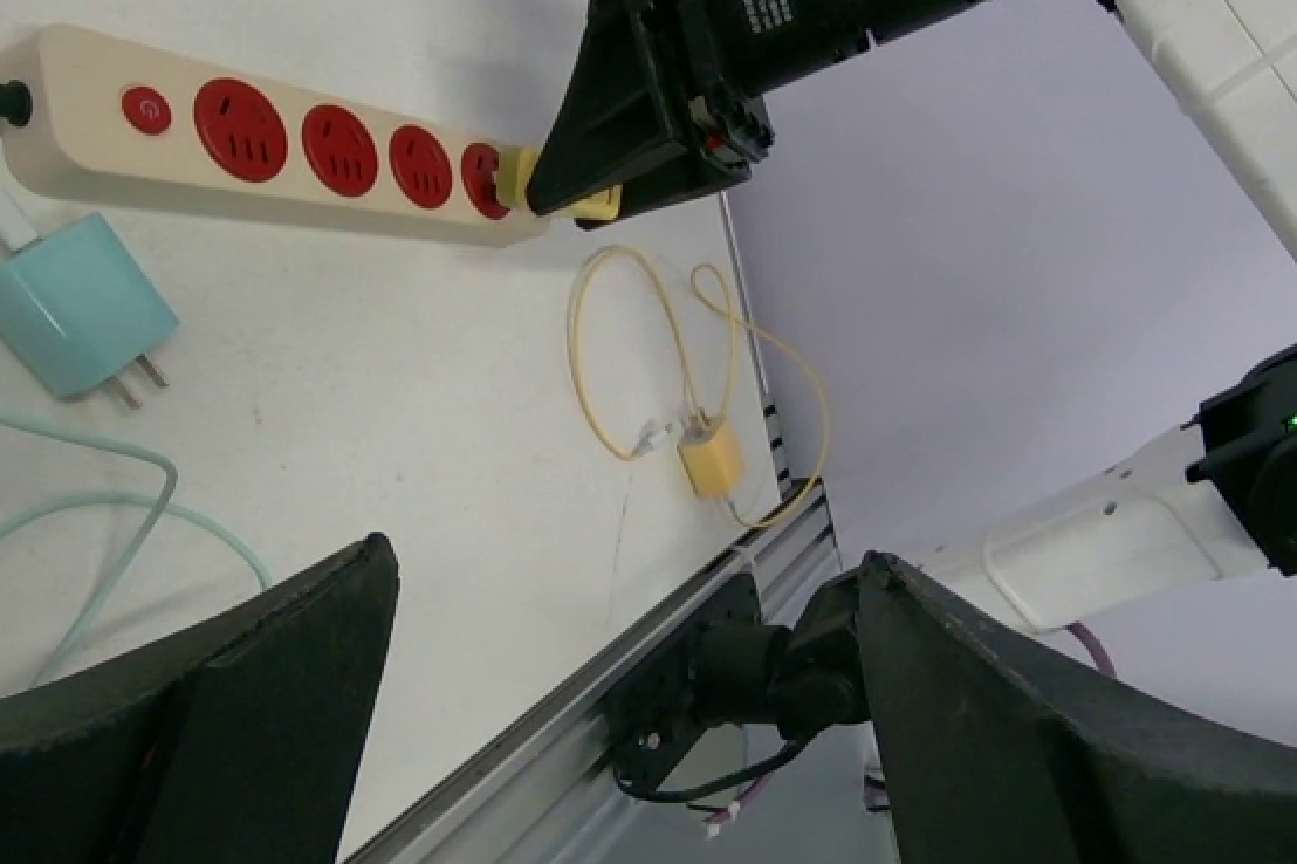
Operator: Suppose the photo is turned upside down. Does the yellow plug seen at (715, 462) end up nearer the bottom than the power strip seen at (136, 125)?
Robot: No
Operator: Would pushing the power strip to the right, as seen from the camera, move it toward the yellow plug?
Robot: Yes
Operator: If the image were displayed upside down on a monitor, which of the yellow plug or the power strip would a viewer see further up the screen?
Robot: The yellow plug
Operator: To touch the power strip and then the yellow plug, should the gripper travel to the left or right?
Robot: Right
